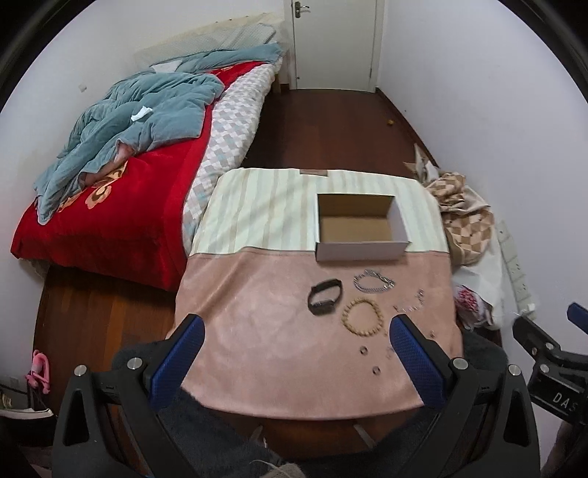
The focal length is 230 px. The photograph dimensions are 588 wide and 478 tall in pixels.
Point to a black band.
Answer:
(325,302)

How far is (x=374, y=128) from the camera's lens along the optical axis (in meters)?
1.505

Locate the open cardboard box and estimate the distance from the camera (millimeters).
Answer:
(362,228), 481 millimeters

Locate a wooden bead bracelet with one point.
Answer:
(363, 316)

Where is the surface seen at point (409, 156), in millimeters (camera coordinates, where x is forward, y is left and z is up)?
(1325, -794, 648)

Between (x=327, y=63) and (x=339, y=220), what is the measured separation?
2161 mm

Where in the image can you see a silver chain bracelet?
(373, 282)

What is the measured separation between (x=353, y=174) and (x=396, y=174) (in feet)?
2.782

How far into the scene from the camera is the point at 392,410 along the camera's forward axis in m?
0.289

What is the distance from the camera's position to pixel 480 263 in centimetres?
69.7

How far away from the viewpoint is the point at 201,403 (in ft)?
1.001

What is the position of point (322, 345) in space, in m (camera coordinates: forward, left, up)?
(0.363, -0.047, -0.166)

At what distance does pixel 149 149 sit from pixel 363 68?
7.220ft

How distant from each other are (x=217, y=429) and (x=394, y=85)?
237.5cm

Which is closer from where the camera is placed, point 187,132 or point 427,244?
point 427,244

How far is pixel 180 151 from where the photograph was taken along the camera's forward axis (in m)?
0.589

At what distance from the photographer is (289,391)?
32.4 cm

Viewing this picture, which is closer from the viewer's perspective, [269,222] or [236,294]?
[236,294]

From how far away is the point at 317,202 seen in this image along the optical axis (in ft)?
1.475

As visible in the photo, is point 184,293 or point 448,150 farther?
point 448,150

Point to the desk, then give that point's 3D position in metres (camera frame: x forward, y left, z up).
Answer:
(257, 331), at (0.379, 0.067, -0.145)

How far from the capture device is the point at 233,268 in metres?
0.427
